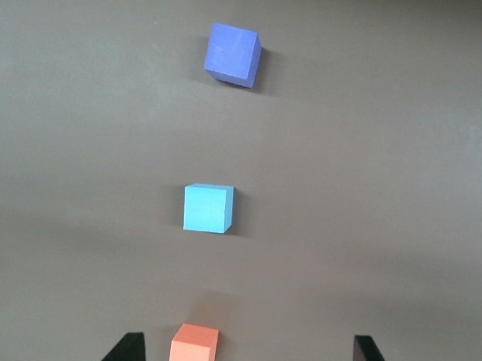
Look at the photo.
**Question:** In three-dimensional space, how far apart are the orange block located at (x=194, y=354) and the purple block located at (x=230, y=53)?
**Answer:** Estimated: 43.2 centimetres.

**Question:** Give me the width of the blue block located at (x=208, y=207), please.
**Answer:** About 6.9 centimetres.

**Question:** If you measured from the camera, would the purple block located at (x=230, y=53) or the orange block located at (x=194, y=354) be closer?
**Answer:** The purple block is the nearer one.

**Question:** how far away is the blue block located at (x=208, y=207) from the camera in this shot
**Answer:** Looks like 48.7 centimetres.

